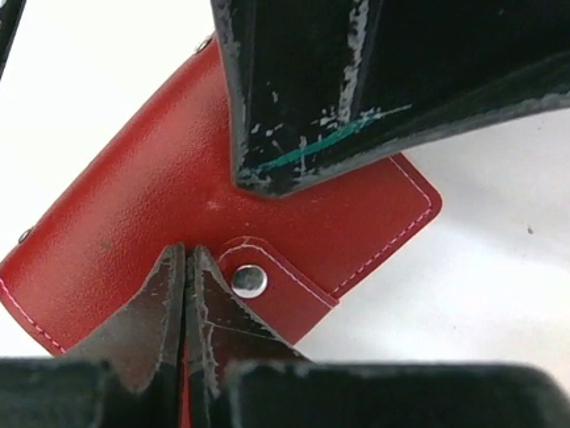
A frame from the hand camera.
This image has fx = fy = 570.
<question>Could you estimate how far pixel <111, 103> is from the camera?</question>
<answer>Somewhere near 16.0 cm.</answer>
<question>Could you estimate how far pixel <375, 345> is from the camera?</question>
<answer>Somewhere near 19.8 cm.</answer>
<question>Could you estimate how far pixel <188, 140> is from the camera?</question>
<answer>Somewhere near 14.6 cm.</answer>
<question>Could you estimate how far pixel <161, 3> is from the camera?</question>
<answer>Somewhere near 15.6 cm.</answer>
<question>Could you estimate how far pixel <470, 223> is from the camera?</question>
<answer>Somewhere near 19.5 cm.</answer>
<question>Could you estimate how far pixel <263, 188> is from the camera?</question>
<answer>Somewhere near 13.4 cm.</answer>
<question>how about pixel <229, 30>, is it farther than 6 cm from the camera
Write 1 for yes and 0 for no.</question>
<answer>1</answer>
